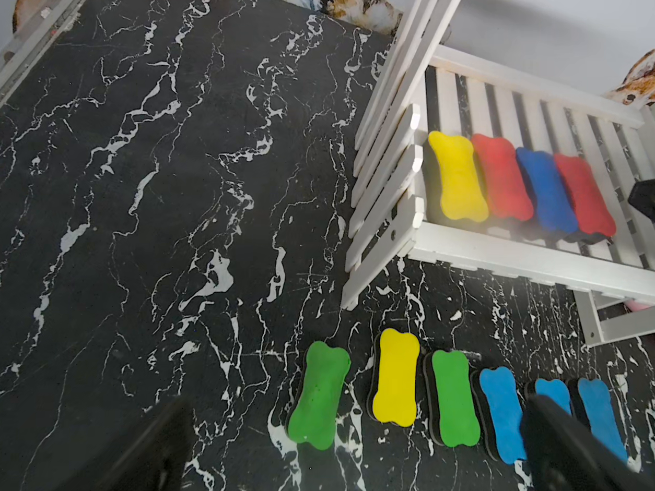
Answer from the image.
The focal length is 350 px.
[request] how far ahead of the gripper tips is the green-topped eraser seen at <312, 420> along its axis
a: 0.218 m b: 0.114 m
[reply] b
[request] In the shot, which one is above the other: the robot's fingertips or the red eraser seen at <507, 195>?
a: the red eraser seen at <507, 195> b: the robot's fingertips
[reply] a
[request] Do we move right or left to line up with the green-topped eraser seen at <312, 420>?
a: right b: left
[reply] b
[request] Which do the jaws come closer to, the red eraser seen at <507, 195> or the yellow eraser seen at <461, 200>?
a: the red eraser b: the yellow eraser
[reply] b
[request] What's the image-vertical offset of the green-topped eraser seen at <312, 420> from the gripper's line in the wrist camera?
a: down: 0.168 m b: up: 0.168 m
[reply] a
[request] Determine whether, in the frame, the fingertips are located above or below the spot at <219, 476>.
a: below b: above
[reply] b
